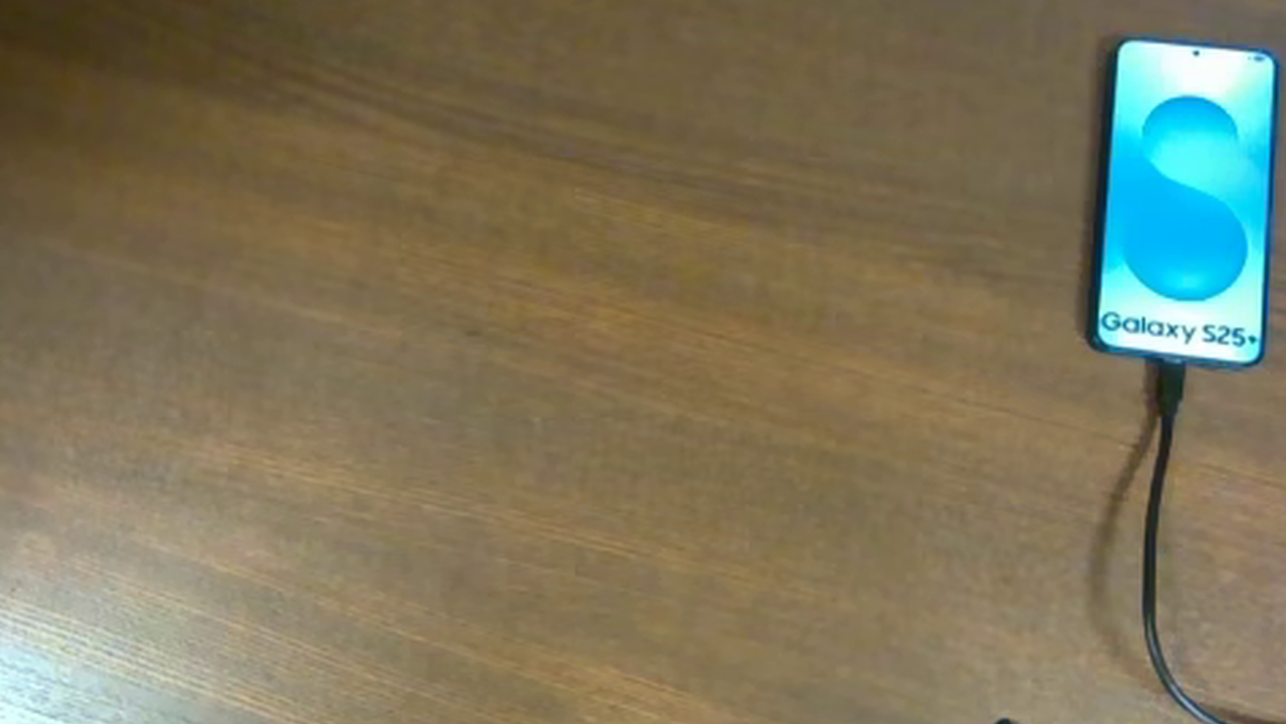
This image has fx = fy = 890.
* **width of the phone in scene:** 0.076 m.
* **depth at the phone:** 0.410 m.
